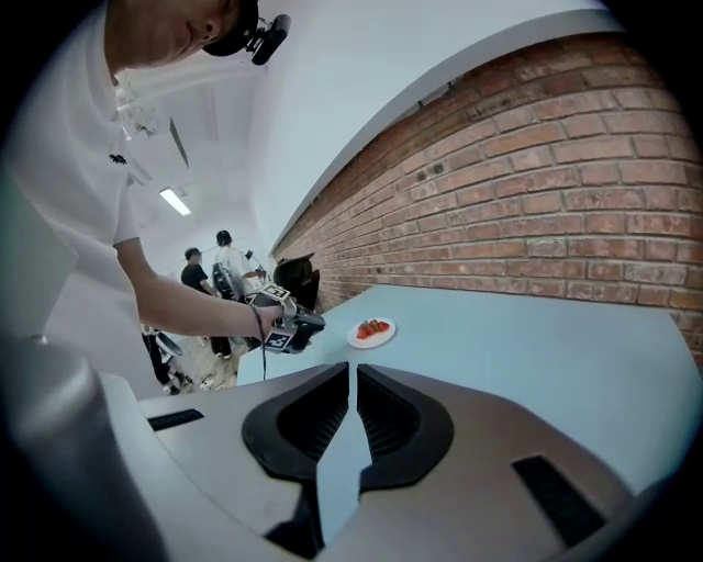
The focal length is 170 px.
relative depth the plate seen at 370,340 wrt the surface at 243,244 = -314.0 cm
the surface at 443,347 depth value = 35.2 cm
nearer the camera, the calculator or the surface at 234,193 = not in this picture
